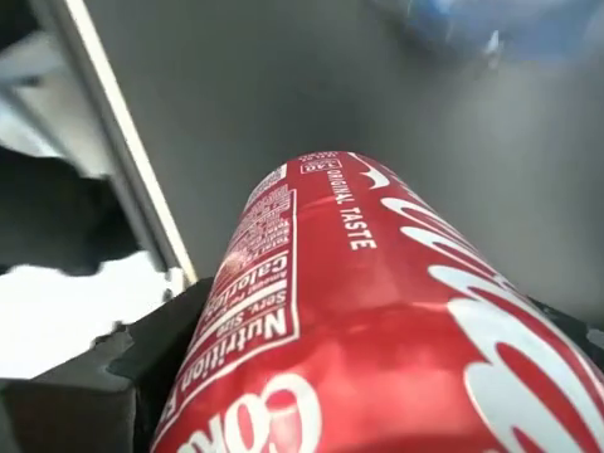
Distance from point (x=61, y=62) to the red soda can located at (x=373, y=313)?

25.9 cm

Distance from point (x=321, y=159) to point (x=555, y=30)?

15.0 cm

Distance from point (x=560, y=42) to point (x=368, y=273)?

19.5 cm

Distance from point (x=89, y=132) to point (x=517, y=34)?

23.9 cm

